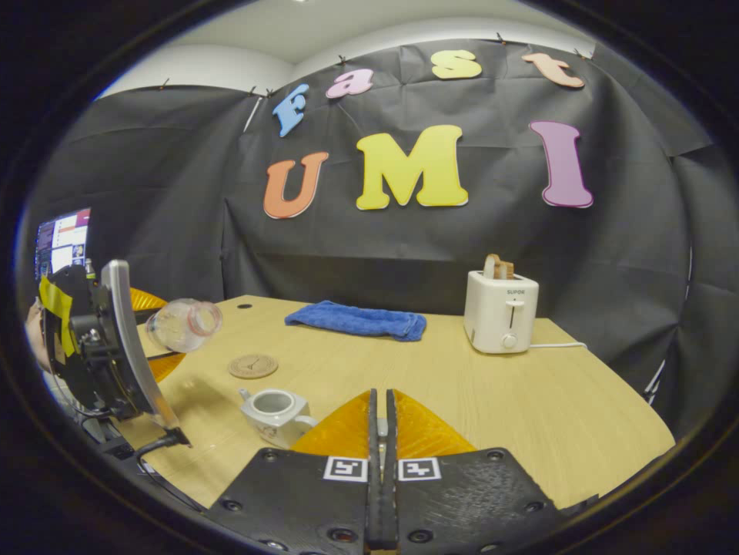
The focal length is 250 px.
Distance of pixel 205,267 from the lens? Approx. 1.083 metres
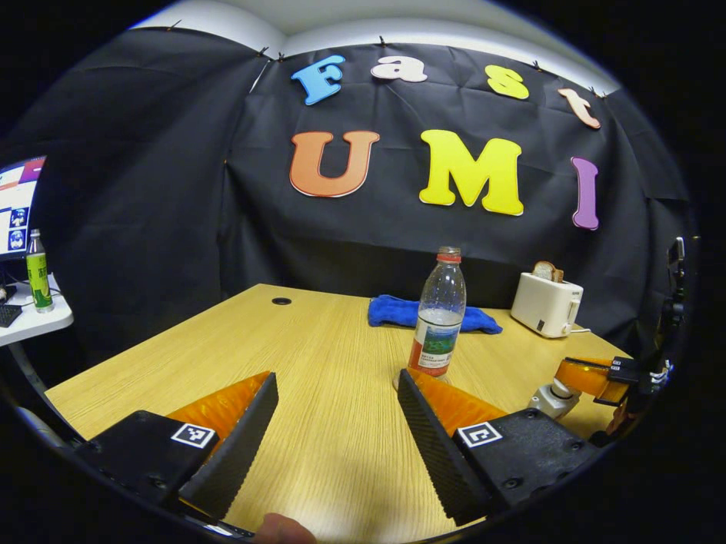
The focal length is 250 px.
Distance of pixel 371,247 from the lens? Approx. 0.706 metres
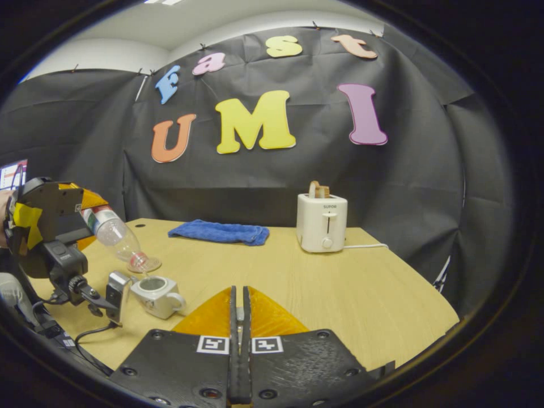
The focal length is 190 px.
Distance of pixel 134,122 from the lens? Approx. 0.957 metres
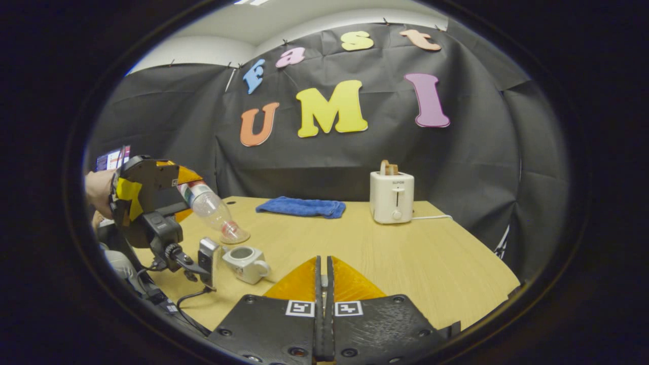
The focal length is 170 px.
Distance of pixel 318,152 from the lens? Approx. 0.734 metres
